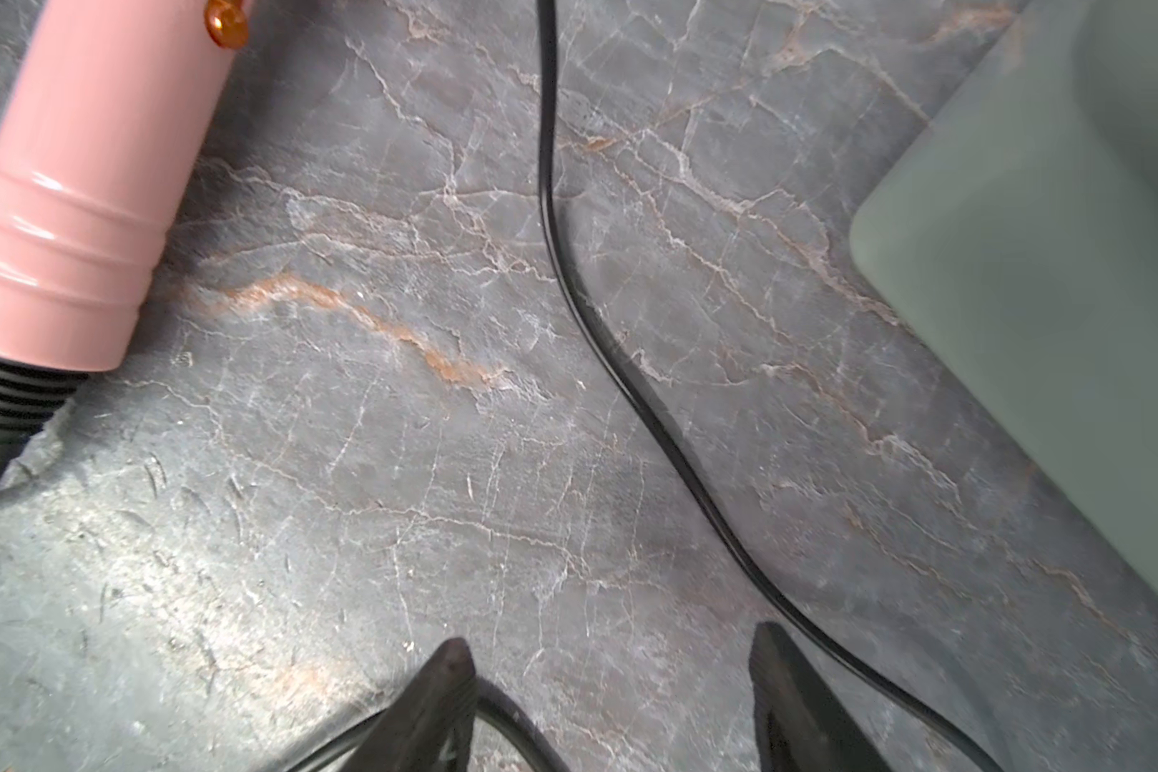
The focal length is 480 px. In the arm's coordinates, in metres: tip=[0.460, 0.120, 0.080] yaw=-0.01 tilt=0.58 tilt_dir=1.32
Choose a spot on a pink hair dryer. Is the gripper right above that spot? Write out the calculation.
Pink hair dryer: pixel (130, 51)
Spot straight below the gripper: (576, 589)
Offset right in the picture ≈ -0.116 m
Offset up in the picture ≈ 0.133 m
Picture right, in the arm's axes = (cos(yaw), sin(yaw)) = (cos(-0.01), sin(-0.01)) = (1.000, -0.010)
Picture up, in the arm's axes = (-sin(yaw), cos(yaw)) = (0.010, 1.000)
Move = offset right × picture right + offset up × picture up = -0.116 × (1.000, -0.010) + 0.133 × (0.010, 1.000) = (-0.115, 0.134) m
Target = tip + move = (0.460, 0.120) + (-0.115, 0.134) = (0.345, 0.254) m
Distance to move = √((-0.115)² + 0.134²) = 0.177 m
Lined up (within 0.02 m)? 0.177 ≥ 0.02, so no
